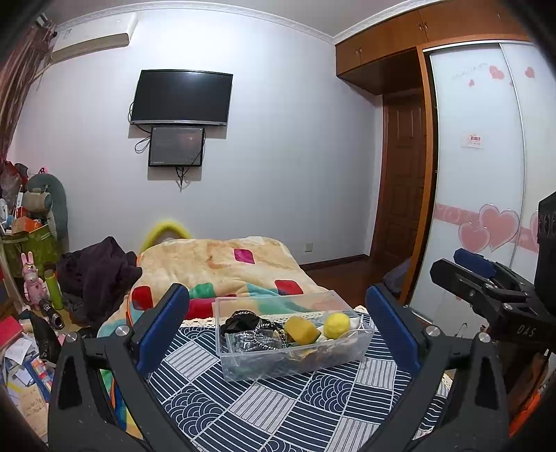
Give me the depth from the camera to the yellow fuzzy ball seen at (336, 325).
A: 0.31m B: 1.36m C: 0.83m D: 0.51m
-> A
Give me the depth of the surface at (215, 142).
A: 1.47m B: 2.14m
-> A
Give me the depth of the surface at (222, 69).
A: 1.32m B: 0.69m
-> A
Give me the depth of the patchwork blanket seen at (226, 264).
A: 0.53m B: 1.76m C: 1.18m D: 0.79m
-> D
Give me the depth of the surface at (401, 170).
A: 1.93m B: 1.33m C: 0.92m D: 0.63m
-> A
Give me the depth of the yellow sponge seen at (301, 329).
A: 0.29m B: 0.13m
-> A
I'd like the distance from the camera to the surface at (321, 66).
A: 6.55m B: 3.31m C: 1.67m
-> C
